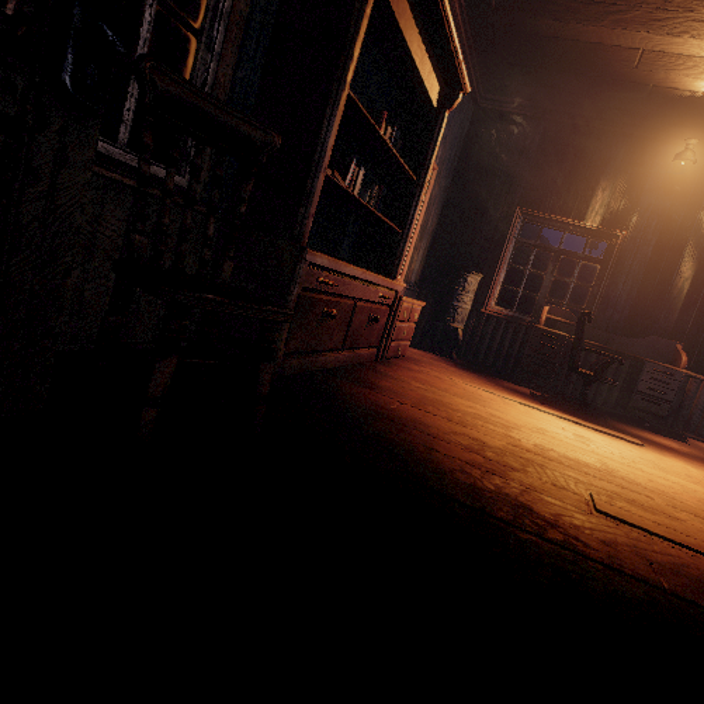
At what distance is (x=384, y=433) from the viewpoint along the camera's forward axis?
7.62ft

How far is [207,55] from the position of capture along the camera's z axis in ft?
7.76

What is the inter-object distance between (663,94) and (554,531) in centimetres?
601

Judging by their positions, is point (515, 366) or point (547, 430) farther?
point (515, 366)

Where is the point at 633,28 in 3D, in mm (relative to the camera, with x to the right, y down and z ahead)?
(2871, -3280, 4368)

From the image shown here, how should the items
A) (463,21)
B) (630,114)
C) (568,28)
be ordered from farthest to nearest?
(630,114)
(463,21)
(568,28)

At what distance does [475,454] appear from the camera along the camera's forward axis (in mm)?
2403

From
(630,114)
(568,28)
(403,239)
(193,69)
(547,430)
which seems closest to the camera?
(193,69)

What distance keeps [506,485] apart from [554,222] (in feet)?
18.2

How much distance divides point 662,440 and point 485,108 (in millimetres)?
5314

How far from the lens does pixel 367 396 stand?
2.97m

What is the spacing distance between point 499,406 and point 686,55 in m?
4.23

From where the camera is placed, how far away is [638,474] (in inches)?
118

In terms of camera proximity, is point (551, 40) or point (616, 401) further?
point (616, 401)

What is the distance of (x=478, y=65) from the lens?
6.03m

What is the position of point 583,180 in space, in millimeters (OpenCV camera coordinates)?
(3407, -2494, 6310)

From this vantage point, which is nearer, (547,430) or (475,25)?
(547,430)

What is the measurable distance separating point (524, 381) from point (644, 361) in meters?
1.64

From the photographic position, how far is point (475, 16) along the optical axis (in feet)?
16.6

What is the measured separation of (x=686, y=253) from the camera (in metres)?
5.84

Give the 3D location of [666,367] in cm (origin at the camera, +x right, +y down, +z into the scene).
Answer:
(401, 20, 536)

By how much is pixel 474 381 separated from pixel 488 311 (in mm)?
2064

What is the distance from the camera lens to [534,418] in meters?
3.95
